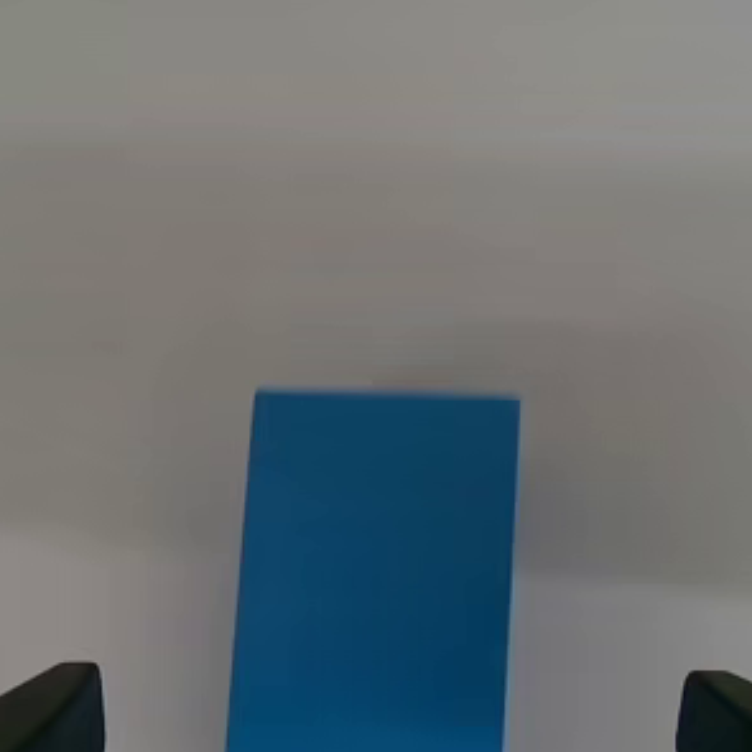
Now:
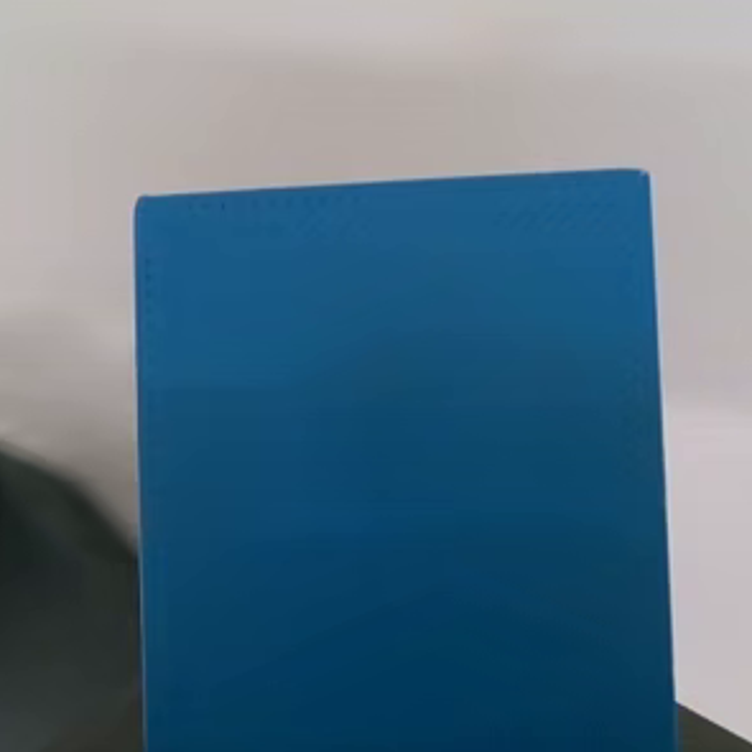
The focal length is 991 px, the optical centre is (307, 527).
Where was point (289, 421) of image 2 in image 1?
moved
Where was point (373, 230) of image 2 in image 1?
moved
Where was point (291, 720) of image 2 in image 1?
moved
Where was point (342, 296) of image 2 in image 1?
moved
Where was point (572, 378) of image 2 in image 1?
moved
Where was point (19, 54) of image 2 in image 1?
out of view
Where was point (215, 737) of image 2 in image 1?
moved
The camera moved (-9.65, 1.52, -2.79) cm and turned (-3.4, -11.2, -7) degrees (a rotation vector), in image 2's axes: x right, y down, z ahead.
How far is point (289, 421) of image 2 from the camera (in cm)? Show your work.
In image 1: it moved, so can't triangulate
Depth ≈ 7.7 cm
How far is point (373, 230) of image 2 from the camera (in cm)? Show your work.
In image 1: it moved, so can't triangulate
Depth ≈ 7.7 cm
